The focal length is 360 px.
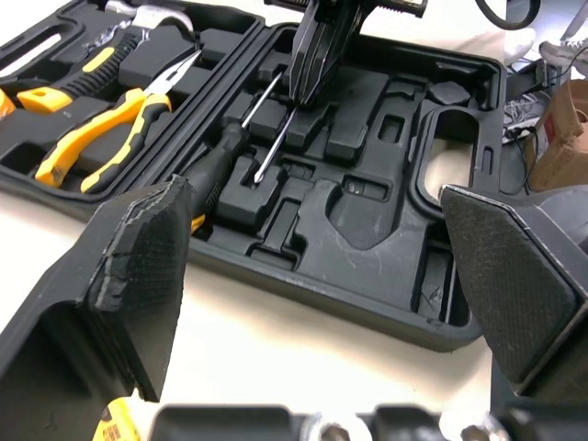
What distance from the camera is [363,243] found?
0.673ft

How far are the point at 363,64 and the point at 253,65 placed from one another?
0.087 meters

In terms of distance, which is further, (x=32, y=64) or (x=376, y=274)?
(x=32, y=64)

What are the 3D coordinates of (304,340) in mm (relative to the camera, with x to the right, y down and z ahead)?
(6, 65, 194)

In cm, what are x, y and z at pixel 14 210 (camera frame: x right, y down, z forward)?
(-18.3, -0.5, 23.5)

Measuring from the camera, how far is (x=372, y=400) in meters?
0.174

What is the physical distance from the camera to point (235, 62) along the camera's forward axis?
0.273m

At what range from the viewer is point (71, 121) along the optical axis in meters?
0.236

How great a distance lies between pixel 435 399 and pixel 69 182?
0.789 feet

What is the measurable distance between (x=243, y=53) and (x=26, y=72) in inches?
6.43

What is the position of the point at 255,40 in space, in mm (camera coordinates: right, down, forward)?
(-30, -143, 291)

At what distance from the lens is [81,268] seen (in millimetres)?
57

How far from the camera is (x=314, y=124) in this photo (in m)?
0.241

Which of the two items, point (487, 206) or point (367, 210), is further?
point (367, 210)

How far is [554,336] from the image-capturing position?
60 millimetres

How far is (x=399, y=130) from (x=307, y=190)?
89mm

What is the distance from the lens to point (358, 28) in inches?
10.13

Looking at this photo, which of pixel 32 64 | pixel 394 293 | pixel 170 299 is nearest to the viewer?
pixel 170 299

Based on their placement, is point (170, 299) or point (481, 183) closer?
point (170, 299)

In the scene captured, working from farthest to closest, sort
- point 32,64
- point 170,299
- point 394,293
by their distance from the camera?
point 32,64 > point 394,293 > point 170,299

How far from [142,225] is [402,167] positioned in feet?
0.647

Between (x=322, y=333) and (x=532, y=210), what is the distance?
14.3 centimetres

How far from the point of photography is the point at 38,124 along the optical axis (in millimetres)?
236
